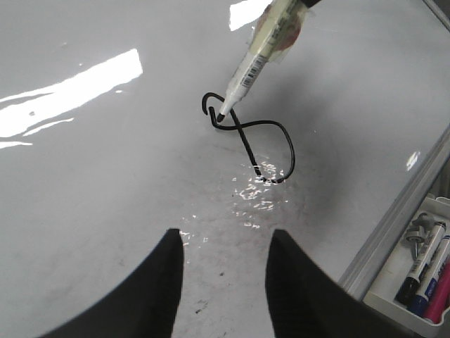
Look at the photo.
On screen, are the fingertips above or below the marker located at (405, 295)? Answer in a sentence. In the photo, the fingertips are above the marker located at (405, 295).
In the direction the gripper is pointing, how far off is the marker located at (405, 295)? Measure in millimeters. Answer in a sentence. The along-axis distance from the fingertips to the marker located at (405, 295) works out to 229 mm.
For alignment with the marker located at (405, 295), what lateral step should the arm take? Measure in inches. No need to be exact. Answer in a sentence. The side offset from the fingertips to the marker located at (405, 295) works out to 9 in to the right.
